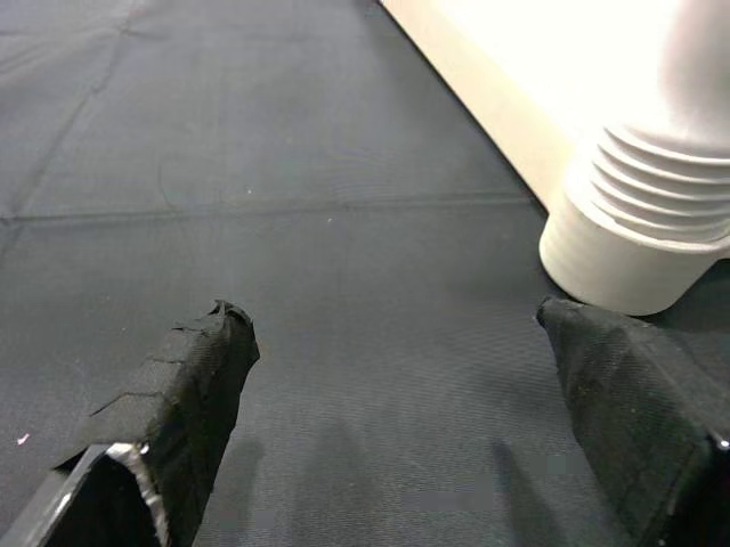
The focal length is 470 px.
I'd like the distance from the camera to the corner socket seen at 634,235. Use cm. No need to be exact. 15
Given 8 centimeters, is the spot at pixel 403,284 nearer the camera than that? No
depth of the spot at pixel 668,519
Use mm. 64
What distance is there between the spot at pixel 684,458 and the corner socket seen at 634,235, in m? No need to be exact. 0.10
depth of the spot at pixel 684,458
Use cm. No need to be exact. 6
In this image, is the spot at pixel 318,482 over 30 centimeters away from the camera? No
